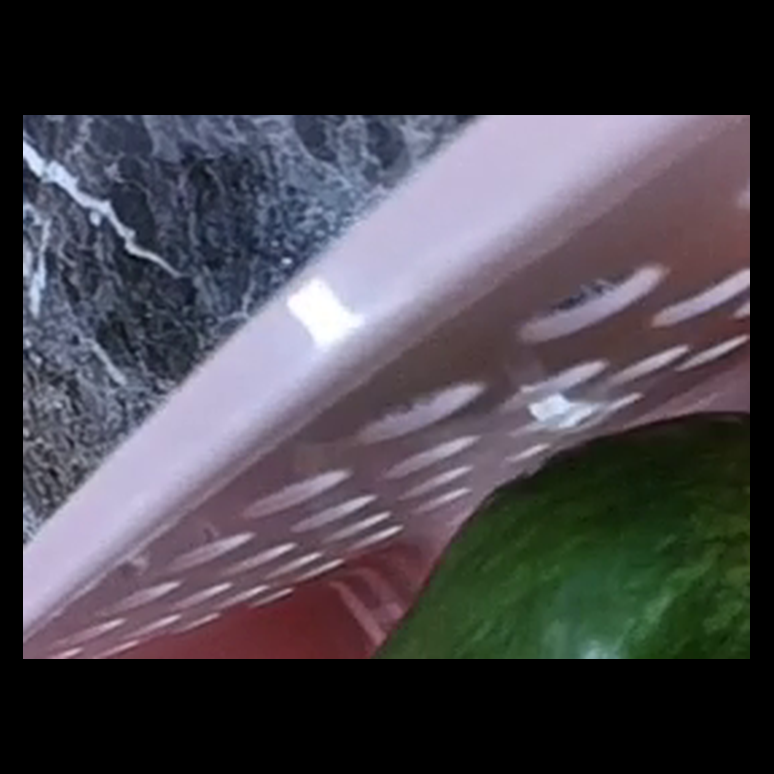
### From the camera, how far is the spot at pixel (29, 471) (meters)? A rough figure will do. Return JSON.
{"answer_m": 0.26}

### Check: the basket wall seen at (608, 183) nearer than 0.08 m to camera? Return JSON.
{"answer": true}

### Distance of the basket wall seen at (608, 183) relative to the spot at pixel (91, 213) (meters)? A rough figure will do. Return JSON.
{"answer_m": 0.20}

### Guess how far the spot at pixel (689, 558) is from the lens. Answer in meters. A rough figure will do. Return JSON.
{"answer_m": 0.07}

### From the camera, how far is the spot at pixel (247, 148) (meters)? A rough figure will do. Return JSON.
{"answer_m": 0.17}

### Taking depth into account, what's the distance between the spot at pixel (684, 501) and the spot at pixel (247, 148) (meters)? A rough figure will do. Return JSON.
{"answer_m": 0.13}

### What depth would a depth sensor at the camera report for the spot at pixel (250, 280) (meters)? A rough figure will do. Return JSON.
{"answer_m": 0.18}

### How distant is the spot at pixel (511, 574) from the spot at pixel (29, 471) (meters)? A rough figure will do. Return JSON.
{"answer_m": 0.22}

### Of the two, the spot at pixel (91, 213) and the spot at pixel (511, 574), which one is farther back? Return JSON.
{"answer": "spot at pixel (91, 213)"}

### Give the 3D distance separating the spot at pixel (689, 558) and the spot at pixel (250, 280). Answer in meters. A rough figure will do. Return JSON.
{"answer_m": 0.12}

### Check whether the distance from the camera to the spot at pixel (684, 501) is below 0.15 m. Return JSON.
{"answer": true}

